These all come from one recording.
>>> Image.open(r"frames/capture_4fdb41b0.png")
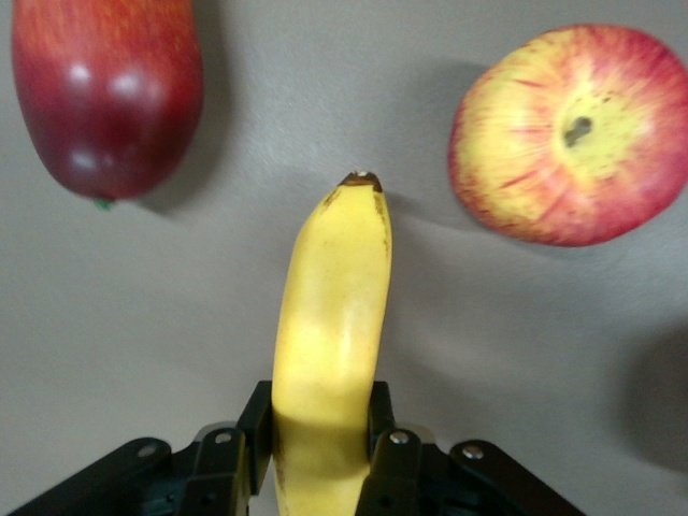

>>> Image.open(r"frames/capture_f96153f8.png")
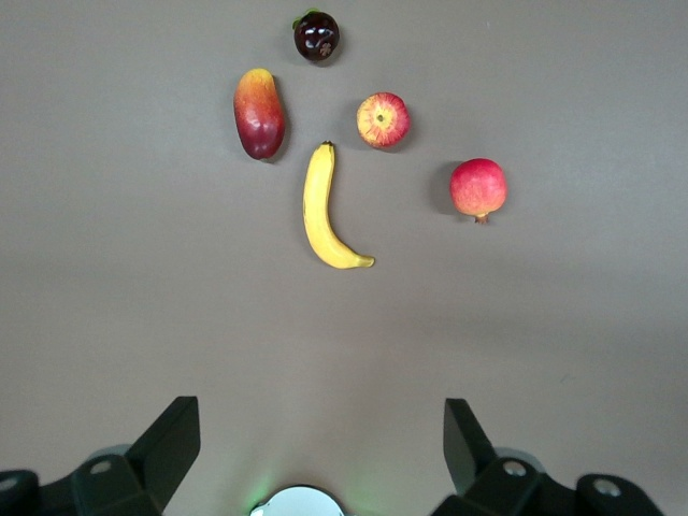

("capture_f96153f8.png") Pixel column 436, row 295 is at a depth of 64.2cm.
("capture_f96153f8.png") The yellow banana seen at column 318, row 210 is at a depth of 59.9cm.
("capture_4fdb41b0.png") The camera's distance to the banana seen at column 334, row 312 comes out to 13.4cm.
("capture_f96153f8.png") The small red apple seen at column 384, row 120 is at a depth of 54.5cm.
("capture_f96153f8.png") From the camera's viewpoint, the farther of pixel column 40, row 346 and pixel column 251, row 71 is pixel column 40, row 346.
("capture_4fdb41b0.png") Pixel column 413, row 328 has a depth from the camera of 19.7cm.
